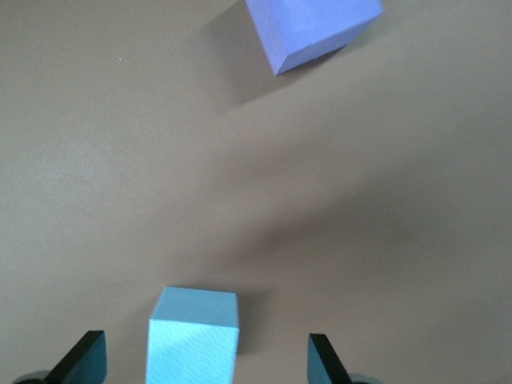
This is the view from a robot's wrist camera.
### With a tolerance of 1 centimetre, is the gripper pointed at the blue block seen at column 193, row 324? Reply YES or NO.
NO

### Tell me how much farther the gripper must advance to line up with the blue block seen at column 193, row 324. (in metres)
0.061 metres forward.

